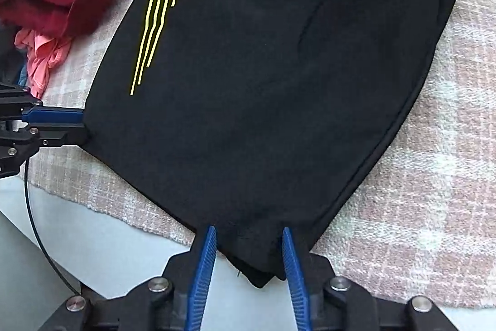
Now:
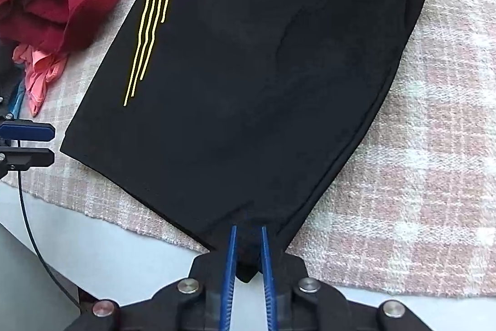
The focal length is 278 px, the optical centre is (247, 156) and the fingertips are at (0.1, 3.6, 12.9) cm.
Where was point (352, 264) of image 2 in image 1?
[373, 272]
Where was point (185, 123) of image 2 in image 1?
[199, 116]
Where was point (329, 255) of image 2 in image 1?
[350, 262]
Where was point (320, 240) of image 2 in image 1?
[341, 246]
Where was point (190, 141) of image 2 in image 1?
[203, 135]
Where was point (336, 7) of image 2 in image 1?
out of view
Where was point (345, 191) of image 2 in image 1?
[370, 196]
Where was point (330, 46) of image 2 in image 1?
[359, 39]
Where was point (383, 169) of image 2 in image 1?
[410, 174]
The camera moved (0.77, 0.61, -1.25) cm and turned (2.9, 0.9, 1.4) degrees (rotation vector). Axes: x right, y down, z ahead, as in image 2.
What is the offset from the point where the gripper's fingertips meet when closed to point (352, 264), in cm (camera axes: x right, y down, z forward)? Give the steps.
In image 1: (373, 272)
Lens distortion: too large to triangulate
Estimated depth ≈ 13.4 cm
Right of the camera ≈ 5.7 cm
Down from the camera ≈ 5.8 cm
From the fingertips = (right, down, depth) − fingertips = (5.7, 5.8, 13.4) − (0.1, 3.6, 12.9) = (5.6, 2.2, 0.5) cm
Between the fingers? no
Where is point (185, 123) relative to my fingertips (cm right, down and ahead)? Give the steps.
In image 1: (199, 116)
Lens distortion: small
Corrected for the turn = (199, 116) rotated by (-2.9, -0.9, -1.4) degrees = (194, 131)
Parallax in x = 194 − 185 = 9 px, too small to triangulate
Estimated depth ≈ 18.0 cm
Right of the camera = (x − centre x) × depth / focal length = (185 − 247) × 18.0 / 278 = -4.0 cm
Down from the camera = (y − centre y) × depth / focal length = (123 − 156) × 18.0 / 278 = -2.1 cm
From the fingertips = (right, down, depth) − fingertips = (-4.0, -2.1, 18.0) − (0.1, 3.6, 12.9) = (-4.1, -5.7, 5.1) cm
Between the fingers? no
